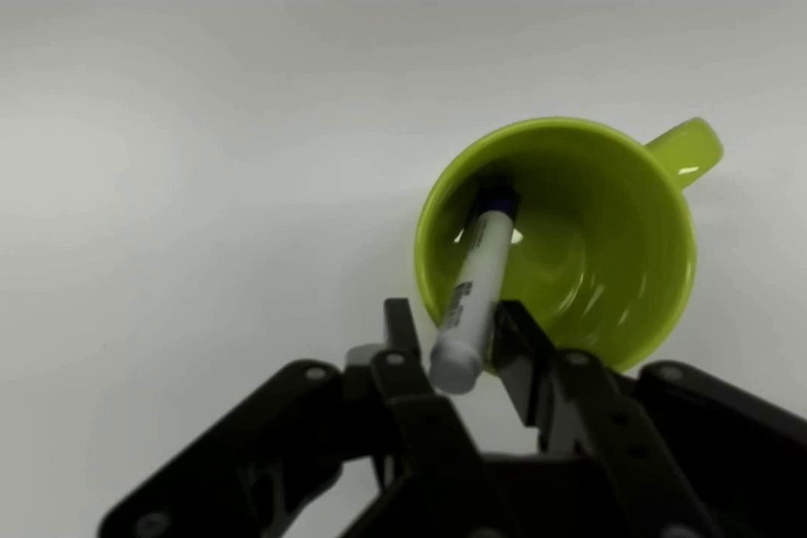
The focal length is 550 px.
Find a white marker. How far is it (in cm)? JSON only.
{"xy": [458, 353], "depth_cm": 15.0}
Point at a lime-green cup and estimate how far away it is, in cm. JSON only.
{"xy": [601, 264], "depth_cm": 23.3}
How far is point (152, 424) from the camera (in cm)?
28.1
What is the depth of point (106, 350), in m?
0.285
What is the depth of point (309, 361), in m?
0.125
